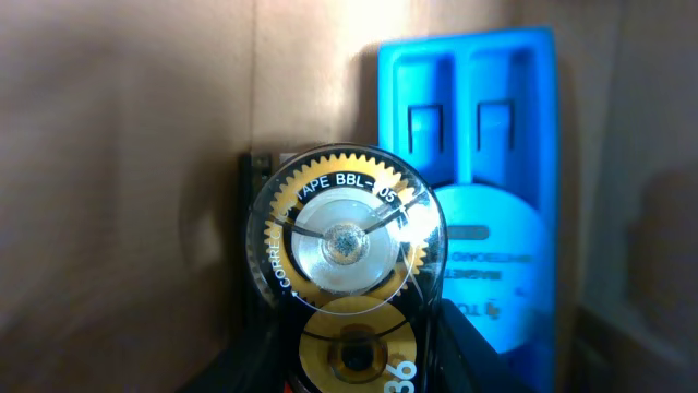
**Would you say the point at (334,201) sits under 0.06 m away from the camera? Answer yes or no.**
no

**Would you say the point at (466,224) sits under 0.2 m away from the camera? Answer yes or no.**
yes

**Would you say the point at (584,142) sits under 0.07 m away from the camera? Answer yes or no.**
no

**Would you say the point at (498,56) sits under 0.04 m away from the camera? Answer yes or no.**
no

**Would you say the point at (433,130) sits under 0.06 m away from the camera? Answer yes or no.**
no

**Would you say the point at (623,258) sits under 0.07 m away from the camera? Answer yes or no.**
no

